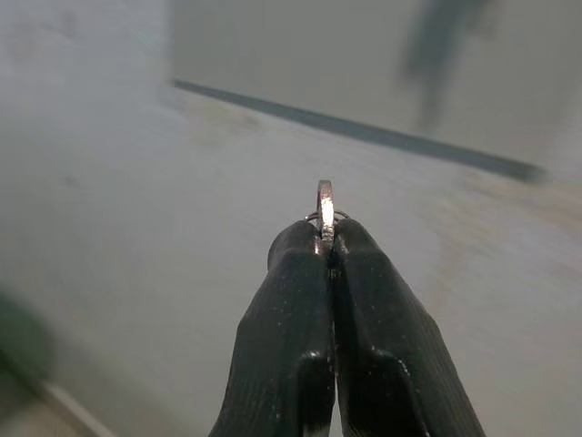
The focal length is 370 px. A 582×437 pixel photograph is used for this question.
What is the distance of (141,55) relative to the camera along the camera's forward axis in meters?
0.324

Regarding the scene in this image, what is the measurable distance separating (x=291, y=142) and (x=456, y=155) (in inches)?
4.49

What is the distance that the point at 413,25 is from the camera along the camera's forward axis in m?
0.203

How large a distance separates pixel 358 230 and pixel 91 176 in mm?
432

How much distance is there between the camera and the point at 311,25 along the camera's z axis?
23.4 centimetres

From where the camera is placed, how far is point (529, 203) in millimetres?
206

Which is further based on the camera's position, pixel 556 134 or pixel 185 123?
pixel 185 123

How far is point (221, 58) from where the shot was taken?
11.01 inches

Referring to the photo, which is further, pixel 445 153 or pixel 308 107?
pixel 308 107

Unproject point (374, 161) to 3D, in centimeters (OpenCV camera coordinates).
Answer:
(5.5, -3.5, 24.4)

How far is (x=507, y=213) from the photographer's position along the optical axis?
0.213 meters

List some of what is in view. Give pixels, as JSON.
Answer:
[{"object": "small metal key ring", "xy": [326, 207]}]

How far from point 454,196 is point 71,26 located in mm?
389

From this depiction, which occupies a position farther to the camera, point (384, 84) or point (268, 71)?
point (268, 71)

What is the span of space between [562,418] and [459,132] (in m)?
0.198

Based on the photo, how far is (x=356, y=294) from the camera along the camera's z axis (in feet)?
0.217

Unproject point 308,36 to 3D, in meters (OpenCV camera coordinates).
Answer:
(0.012, -0.115, 0.237)

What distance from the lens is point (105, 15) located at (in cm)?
33.3
